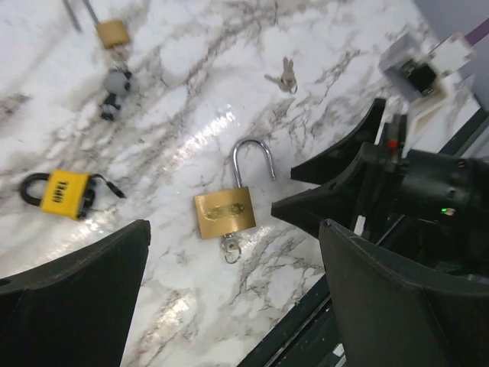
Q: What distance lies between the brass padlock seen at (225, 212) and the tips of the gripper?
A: About 0.198 m
